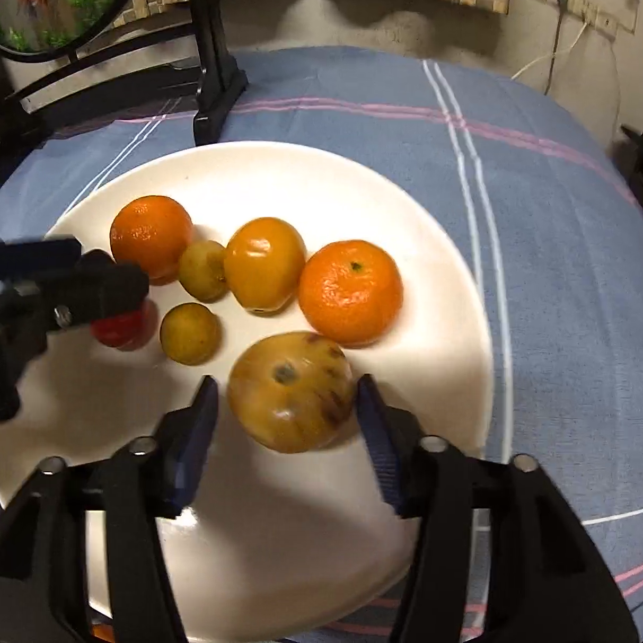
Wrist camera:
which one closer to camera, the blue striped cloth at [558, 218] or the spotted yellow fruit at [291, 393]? Looking at the blue striped cloth at [558, 218] and the spotted yellow fruit at [291, 393], the camera sits closer to the spotted yellow fruit.
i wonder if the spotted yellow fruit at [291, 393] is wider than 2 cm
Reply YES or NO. YES
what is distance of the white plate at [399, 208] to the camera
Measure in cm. The white plate at [399, 208] is at a depth of 15.1 cm.
